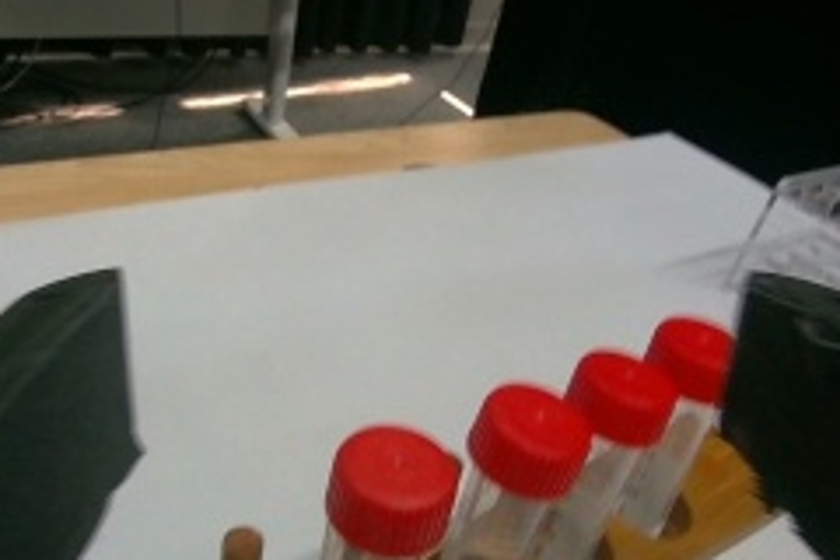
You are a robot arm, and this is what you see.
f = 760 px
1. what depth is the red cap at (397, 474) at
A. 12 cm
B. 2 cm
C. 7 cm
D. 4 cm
A
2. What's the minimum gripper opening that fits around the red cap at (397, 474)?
2 cm
